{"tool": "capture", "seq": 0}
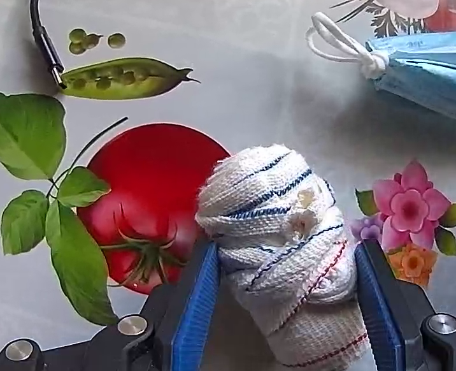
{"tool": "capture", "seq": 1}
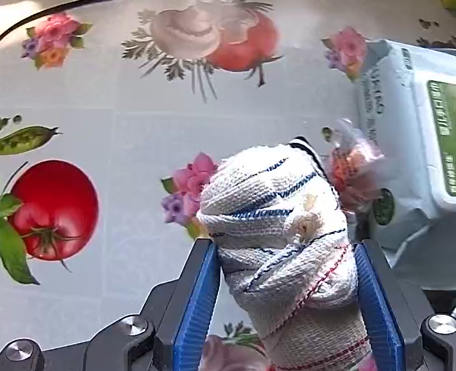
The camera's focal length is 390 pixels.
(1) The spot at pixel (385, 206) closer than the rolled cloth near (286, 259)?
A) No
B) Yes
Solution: A) No
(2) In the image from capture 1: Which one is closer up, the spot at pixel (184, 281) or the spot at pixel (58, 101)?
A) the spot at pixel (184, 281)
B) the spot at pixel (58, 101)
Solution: A) the spot at pixel (184, 281)
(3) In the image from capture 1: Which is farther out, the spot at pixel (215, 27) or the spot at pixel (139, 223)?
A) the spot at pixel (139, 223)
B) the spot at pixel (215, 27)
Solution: B) the spot at pixel (215, 27)
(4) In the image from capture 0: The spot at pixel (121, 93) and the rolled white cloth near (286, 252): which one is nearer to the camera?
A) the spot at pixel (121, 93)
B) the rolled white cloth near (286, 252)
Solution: B) the rolled white cloth near (286, 252)
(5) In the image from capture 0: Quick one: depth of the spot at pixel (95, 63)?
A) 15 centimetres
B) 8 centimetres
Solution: A) 15 centimetres
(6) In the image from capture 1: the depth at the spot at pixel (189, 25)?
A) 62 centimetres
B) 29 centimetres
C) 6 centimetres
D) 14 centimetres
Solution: B) 29 centimetres
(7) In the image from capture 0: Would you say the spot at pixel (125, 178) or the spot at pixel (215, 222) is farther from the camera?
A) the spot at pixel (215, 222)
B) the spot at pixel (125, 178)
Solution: B) the spot at pixel (125, 178)
